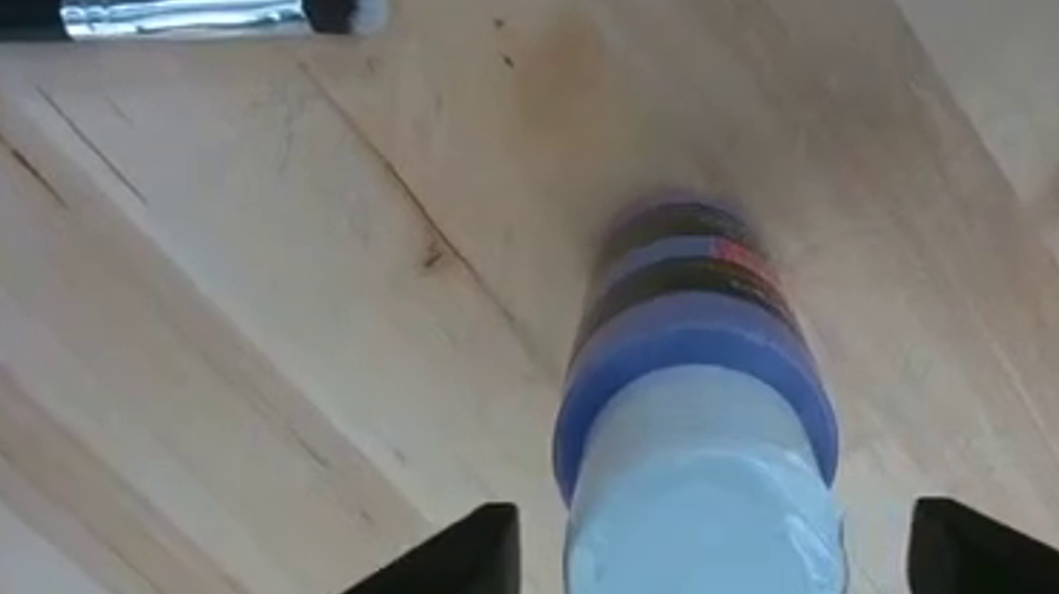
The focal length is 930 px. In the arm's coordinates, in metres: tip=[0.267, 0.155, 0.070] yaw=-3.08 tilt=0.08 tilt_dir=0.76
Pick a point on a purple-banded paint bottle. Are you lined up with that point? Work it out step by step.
Purple-banded paint bottle: pixel (698, 500)
Going straight down, the gripper lands at: (739, 548)
Gap right in the picture ≈ -0.005 m
Gap up in the picture ≈ 0.016 m
Picture right, in the arm's axes = (cos(yaw), sin(yaw)) = (cos(-3.08), sin(-3.08)) = (-0.998, -0.062)
Picture up, in the arm's axes = (-sin(yaw), cos(yaw)) = (0.062, -0.998)
Move = gap right × picture right + gap up × picture up = -0.005 × (-0.998, -0.062) + 0.016 × (0.062, -0.998) = (0.006, -0.016) m
New position = tip + move = (0.267, 0.155) + (0.006, -0.016) = (0.273, 0.139) m
Distance to move = √(0.006² + (-0.016)²) = 0.017 m
Lined up (within 0.02 m)? 0.017 < 0.02, so yes
